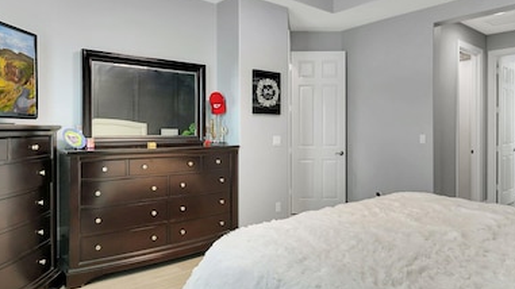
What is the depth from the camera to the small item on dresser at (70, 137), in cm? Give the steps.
Edges: (60, 138), (85, 138)
Real size across the view ≈ 20.1 cm
Size in pixels = 85 - 60 = 25 px
Focal length ≈ 380 px
Distance = focal length · real size / size in pixels = 380 · 20.1 / 25 = 305.5 cm
